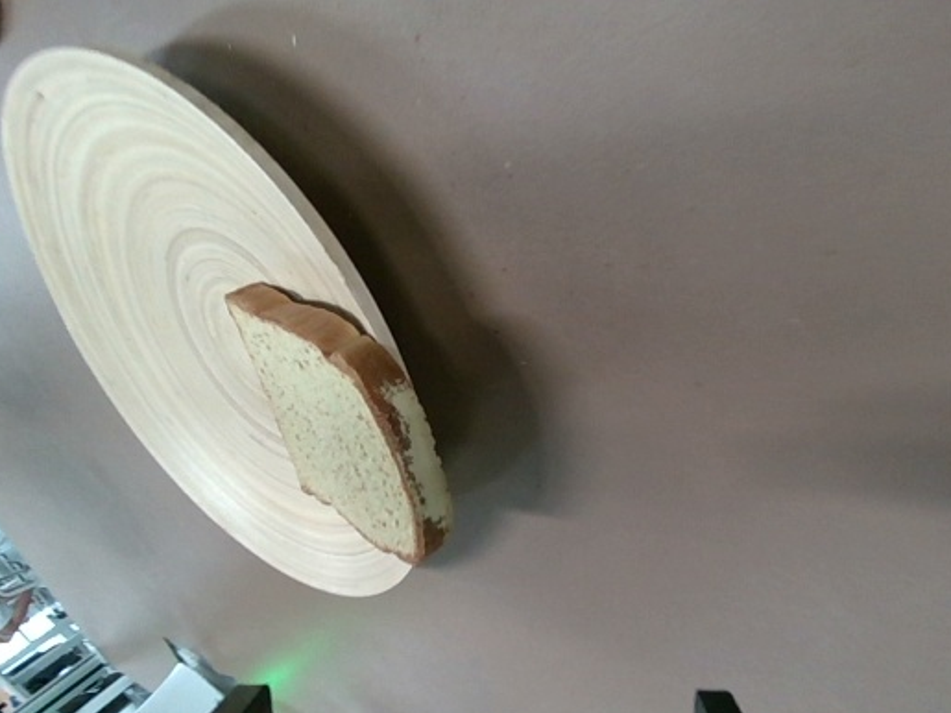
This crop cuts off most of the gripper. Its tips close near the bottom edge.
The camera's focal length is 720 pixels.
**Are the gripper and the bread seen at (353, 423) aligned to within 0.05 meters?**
nope

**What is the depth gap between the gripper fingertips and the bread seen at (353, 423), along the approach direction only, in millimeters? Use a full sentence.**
The along-axis distance from the fingertips to the bread seen at (353, 423) works out to 119 millimeters.

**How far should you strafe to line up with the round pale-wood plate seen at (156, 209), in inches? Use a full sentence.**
Centering the tool tip on the round pale-wood plate seen at (156, 209) calls for a sideways translation of 6.9 inches left.

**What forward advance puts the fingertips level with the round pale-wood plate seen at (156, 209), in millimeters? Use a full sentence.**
Along the gripper's pointing direction, the round pale-wood plate seen at (156, 209) lies ahead of the fingertips by 205 millimeters.

